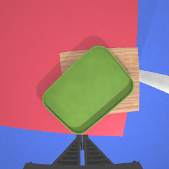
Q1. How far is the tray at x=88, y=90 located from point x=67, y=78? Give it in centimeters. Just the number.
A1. 7.9

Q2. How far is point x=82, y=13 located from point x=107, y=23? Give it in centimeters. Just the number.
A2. 8.9

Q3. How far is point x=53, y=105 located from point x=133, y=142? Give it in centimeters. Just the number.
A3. 130.6

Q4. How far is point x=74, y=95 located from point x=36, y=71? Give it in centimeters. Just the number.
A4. 15.4

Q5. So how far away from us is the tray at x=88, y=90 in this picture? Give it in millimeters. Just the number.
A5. 466

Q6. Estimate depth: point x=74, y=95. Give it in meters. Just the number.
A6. 0.468

